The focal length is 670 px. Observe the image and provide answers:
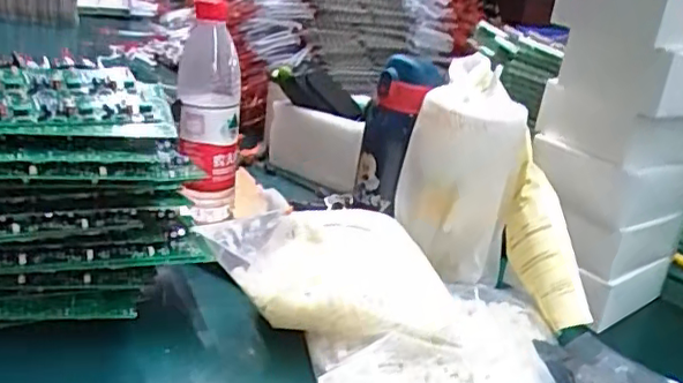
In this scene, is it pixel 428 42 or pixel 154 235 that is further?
pixel 428 42

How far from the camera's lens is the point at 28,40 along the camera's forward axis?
185.4cm

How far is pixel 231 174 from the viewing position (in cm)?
75.9

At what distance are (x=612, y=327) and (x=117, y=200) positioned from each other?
479 millimetres

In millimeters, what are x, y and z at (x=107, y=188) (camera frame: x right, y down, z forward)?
(-179, -2, 513)

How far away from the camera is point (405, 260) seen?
55.7cm

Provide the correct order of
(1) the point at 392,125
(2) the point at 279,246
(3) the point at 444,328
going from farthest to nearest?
1. (1) the point at 392,125
2. (2) the point at 279,246
3. (3) the point at 444,328

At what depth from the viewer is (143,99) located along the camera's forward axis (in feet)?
1.97

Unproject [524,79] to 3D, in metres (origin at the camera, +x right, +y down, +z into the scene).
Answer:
(0.280, -0.172, 1.025)

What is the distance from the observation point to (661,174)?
0.59 m

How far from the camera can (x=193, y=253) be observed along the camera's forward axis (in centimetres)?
55.9

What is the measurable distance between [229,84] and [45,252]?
0.29m

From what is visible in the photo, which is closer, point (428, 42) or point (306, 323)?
point (306, 323)

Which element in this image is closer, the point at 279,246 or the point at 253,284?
the point at 253,284

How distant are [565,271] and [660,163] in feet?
0.41

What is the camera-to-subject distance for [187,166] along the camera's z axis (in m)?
0.63

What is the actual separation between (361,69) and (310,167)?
293mm

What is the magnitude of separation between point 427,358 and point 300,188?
43.9 centimetres

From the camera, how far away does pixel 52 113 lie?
20.77 inches

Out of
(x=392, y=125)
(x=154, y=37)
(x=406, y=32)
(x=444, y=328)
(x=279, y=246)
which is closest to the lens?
(x=444, y=328)

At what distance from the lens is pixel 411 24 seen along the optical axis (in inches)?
46.15

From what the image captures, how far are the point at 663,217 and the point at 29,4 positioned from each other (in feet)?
6.22

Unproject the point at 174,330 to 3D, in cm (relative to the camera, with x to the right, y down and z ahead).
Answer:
(-13.5, 11.3, 54.2)
